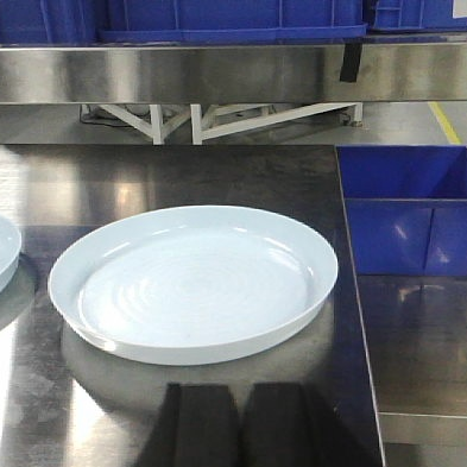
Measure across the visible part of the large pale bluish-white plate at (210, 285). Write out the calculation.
Actual size ≈ 17.7 cm
Edge pixels: (49, 285), (333, 285)
Size in pixels = 333 - 49 = 284 px
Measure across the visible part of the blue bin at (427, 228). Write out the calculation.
Actual size ≈ 27.8 cm
Edge pixels: (427, 146), (427, 275)
Size in pixels = 275 - 146 = 129 px
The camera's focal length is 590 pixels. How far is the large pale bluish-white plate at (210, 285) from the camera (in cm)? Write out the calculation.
Depth = focal length * actual size / size in pixels = 590 * 17.7 / 284 = 36.8 cm
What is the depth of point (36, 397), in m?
0.31
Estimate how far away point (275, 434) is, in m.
0.10
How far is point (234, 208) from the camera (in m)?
0.46
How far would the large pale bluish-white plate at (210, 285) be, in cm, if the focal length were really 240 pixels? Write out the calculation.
Depth = focal length * actual size / size in pixels = 240 * 17.7 / 284 = 15.0 cm
